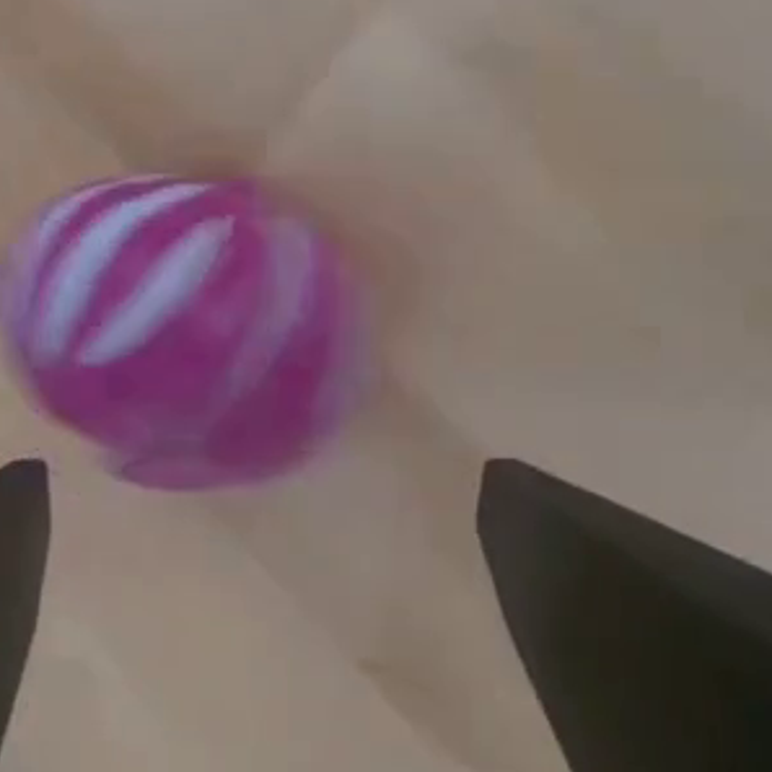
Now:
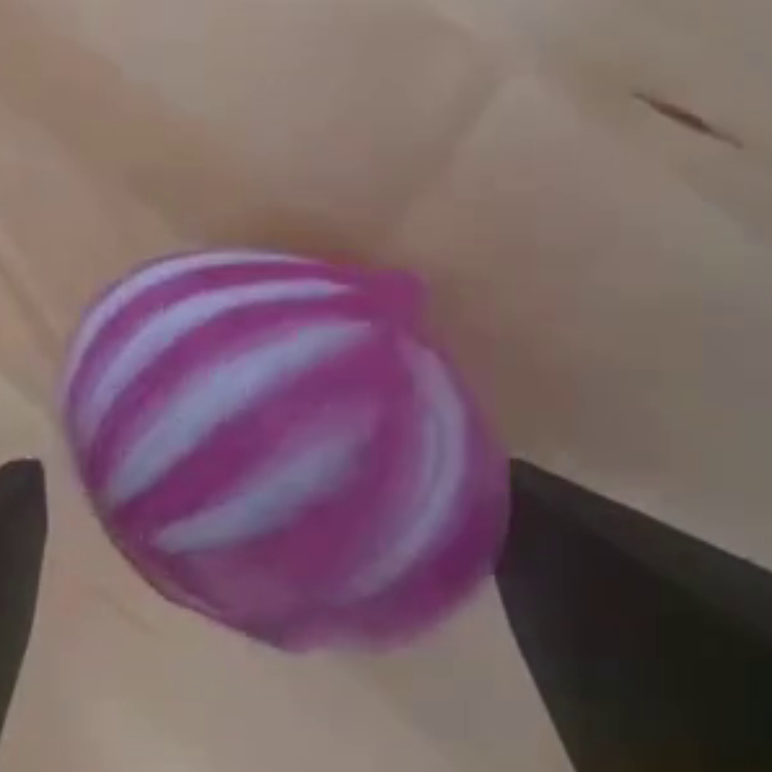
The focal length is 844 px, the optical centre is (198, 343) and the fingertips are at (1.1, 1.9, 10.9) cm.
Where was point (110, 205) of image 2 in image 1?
[36, 107]
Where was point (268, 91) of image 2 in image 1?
[177, 19]
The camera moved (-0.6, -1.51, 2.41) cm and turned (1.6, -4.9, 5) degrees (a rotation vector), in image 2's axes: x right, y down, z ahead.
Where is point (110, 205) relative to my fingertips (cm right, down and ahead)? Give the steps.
Same point in image 1: (36, 107)
Lens distortion: small
With the camera's turn undone = (36, 107) rotated by (-1.6, 4.9, -5) degrees = (92, 147)
Shift in y = 147 - 205 = -58 px
Pixels from centre = 147 - 343 = -196 px
Depth = (focal length * move down - pixels from centre * move ahead) / shift = (844 * (-1.51) - (-196) * 2.41) / (-58) = (-1274.44 - (-472.36)) / (-58) = -802.08 / (-58) = 13.8 cm
Right of the camera = (x - centre x) * depth / focal length = (110 - 198) * 13.8 / 844 = -1.4 cm
Down from the camera = (y - centre y) * depth / focal length = (205 - 343) * 13.8 / 844 = -2.3 cm
From the fingertips = (right, down, depth) - fingertips = (-1.4, -2.3, 13.8) - (1.1, 1.9, 10.9) = (-2.5, -4.2, 2.9) cm
Between the fingers? no
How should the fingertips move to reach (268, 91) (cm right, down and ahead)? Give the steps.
Same point in image 1: (177, 19)
Lens distortion: small
With the camera's turn undone = (177, 19) rotated by (-1.6, 4.9, -5) degrees = (222, 46)
Shift in x = 222 - 268 = -46 px
Pixels from centre = 222 - 198 = 24 px
Depth = (focal length * move right - pixels from centre * move ahead) / shift = (844 * (-0.6) - 24 * 2.41) / (-46) = (-506.4 - 57.84) / (-46) = -564.24 / (-46) = 12.3 cm
Right of the camera = (x - centre x) * depth / focal length = (268 - 198) * 12.3 / 844 = 1.0 cm
Down from the camera = (y - centre y) * depth / focal length = (91 - 343) * 12.3 / 844 = -3.7 cm
From the fingertips = (right, down, depth) - fingertips = (1.0, -3.7, 12.3) - (1.1, 1.9, 10.9) = (-0.1, -5.6, 1.4) cm
Between the fingers? no
